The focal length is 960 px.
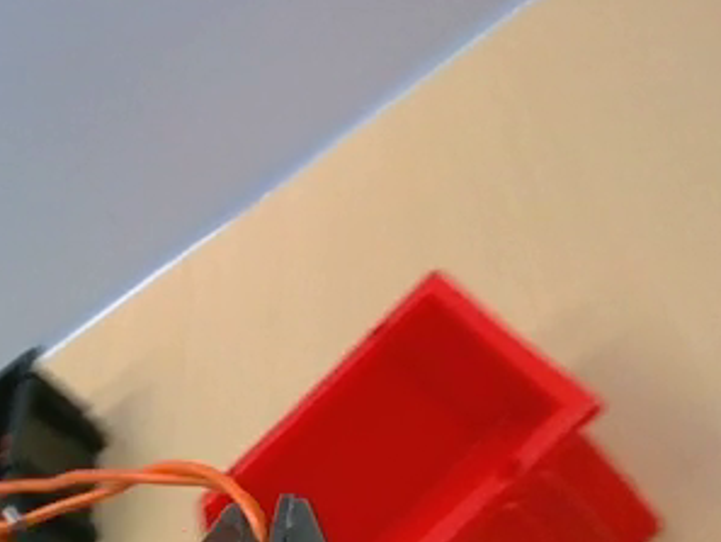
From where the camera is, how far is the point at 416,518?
1.381 feet

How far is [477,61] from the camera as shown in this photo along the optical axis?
26.75 inches

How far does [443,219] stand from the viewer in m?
0.573

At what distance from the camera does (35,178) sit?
741 millimetres

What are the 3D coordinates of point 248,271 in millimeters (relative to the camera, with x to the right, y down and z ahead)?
(-80, 1, 689)

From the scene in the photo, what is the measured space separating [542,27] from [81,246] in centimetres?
39.2

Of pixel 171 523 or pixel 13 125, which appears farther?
pixel 13 125

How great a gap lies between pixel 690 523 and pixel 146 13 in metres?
0.502

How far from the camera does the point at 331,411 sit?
395 mm

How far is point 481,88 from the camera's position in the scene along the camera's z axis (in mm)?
649

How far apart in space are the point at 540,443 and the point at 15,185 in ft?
1.837

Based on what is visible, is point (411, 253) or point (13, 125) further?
point (13, 125)

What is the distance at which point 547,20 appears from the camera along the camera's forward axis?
0.656 metres

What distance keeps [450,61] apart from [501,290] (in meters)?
0.260

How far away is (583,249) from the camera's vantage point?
1.566 ft

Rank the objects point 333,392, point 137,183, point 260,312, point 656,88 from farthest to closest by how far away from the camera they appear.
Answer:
point 137,183
point 260,312
point 656,88
point 333,392

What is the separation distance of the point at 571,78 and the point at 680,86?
0.084 metres

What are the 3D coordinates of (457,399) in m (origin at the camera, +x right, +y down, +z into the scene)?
(0.042, 0.056, 0.416)

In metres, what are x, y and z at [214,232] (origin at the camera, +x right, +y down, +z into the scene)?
(-0.117, -0.030, 0.772)

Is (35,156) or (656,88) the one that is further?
(35,156)

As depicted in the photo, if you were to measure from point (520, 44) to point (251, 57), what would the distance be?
7.38 inches

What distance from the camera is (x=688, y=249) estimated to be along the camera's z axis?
43.4 cm

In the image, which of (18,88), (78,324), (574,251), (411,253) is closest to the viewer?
(574,251)
